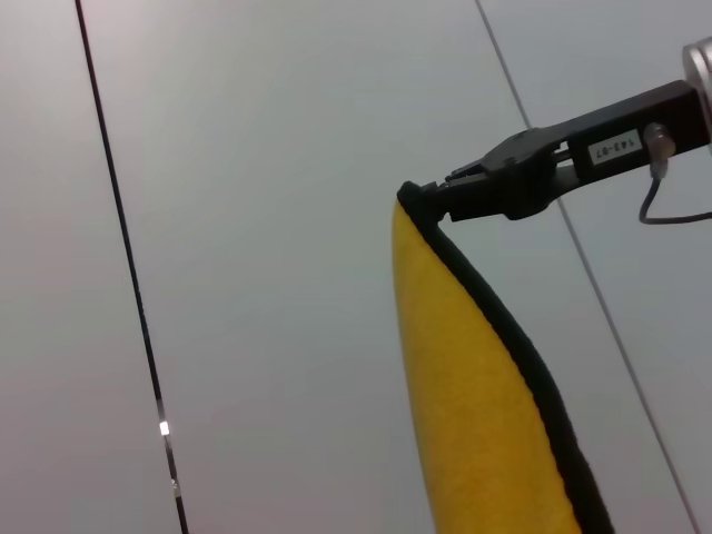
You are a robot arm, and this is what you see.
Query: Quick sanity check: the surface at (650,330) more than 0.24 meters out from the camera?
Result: yes
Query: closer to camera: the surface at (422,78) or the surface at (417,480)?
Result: the surface at (417,480)
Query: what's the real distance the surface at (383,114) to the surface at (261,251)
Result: 0.169 meters
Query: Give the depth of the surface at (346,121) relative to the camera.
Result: 0.591 meters
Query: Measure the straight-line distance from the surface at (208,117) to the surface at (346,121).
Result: 0.117 meters
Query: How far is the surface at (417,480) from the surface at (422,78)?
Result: 0.351 meters
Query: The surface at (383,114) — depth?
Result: 0.600 meters
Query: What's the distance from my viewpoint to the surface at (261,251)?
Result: 0.542 meters
